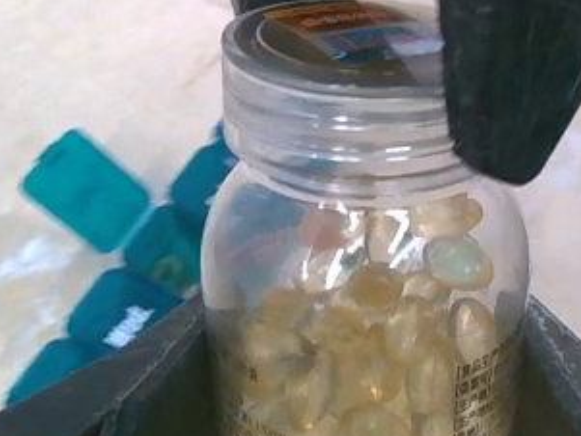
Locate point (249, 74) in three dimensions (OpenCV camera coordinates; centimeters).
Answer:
(-0.5, -1.8, 9.4)

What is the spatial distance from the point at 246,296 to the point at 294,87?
0.102 ft

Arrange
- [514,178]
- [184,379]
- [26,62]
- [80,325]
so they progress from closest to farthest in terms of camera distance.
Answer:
[514,178] < [184,379] < [80,325] < [26,62]

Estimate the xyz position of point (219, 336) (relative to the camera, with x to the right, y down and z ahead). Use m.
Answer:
(-0.010, 0.017, 0.115)

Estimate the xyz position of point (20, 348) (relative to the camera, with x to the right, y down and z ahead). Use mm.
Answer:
(-94, 46, 287)

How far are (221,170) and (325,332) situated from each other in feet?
0.625

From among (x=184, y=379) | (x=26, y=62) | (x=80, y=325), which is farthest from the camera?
(x=26, y=62)

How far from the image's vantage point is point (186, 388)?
114 mm

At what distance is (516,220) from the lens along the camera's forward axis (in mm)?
109

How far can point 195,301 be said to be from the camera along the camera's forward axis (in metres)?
0.140

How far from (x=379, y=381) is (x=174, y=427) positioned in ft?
0.098

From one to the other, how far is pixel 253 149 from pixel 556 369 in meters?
0.050

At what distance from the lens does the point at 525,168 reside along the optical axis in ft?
0.298

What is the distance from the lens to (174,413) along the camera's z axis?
0.110m

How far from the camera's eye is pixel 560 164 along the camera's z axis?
304mm

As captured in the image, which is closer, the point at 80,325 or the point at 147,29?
the point at 80,325

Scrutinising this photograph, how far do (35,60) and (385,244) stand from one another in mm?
282

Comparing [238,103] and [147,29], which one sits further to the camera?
[147,29]

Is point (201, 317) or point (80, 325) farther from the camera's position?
point (80, 325)

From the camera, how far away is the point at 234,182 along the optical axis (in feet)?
0.359

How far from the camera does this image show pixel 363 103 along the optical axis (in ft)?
0.289

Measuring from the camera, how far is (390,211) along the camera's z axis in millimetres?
96

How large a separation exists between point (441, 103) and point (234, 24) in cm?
3.3
